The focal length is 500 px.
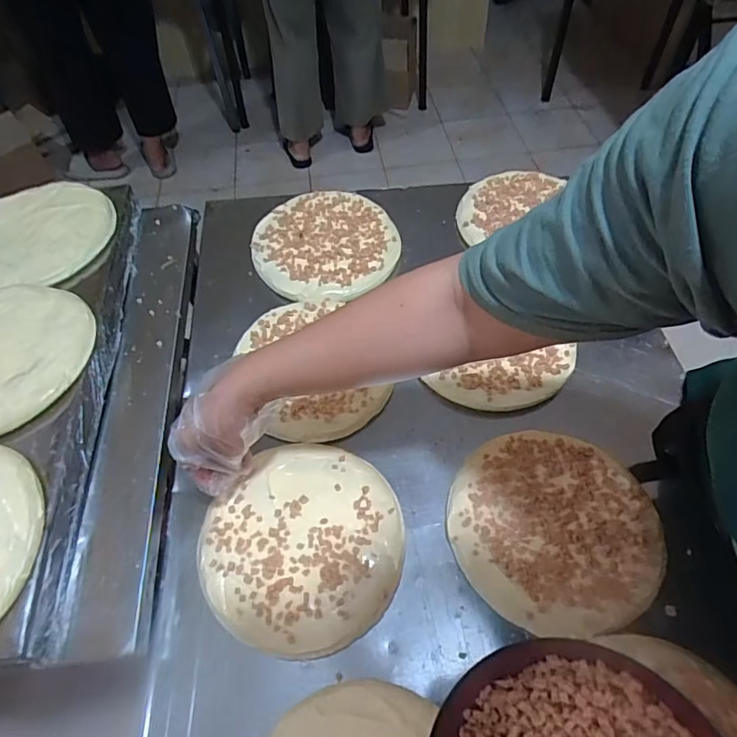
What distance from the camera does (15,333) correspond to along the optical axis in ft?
1.731

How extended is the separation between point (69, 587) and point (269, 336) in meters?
0.329

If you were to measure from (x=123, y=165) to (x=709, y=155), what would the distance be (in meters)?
2.124

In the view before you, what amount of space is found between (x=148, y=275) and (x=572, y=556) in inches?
23.34

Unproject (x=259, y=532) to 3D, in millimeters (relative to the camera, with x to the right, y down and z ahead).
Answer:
(-106, 160, 489)

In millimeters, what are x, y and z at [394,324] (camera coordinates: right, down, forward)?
(20, -33, 379)

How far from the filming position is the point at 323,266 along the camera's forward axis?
0.689 metres

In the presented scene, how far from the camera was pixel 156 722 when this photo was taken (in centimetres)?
42.2

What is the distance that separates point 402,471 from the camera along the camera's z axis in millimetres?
548

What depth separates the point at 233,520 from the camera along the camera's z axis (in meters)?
0.499

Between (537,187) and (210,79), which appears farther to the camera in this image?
(210,79)

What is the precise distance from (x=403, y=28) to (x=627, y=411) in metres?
2.199

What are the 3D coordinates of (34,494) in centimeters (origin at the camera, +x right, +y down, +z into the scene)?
(-29.1, 10.9, 43.9)

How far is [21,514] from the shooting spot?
424mm

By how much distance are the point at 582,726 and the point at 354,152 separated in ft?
6.732

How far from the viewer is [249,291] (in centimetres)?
69.6

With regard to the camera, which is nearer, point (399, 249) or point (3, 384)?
point (3, 384)

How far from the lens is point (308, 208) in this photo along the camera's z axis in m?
0.742

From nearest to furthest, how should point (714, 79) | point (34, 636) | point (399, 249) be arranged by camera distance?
point (714, 79), point (34, 636), point (399, 249)

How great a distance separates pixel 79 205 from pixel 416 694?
26.45 inches

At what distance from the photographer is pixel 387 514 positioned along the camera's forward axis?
19.82 inches

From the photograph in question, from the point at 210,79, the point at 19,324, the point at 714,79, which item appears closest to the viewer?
the point at 714,79

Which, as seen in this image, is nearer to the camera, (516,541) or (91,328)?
(516,541)
